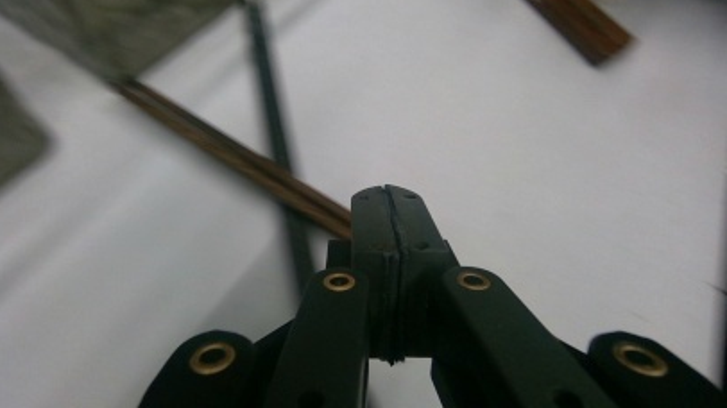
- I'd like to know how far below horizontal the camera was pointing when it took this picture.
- 63 degrees
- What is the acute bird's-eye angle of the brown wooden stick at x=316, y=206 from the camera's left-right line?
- 30 degrees
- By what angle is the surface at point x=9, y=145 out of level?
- 85 degrees
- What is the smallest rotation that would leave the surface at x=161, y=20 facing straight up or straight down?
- 89 degrees
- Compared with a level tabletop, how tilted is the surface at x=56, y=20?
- 89 degrees
